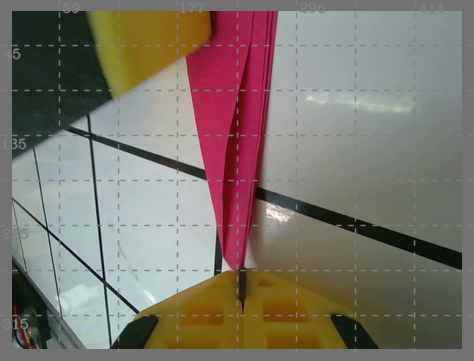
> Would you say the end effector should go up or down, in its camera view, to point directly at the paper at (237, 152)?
Up.
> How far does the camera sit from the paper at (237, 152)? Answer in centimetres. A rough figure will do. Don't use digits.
Nine centimetres.
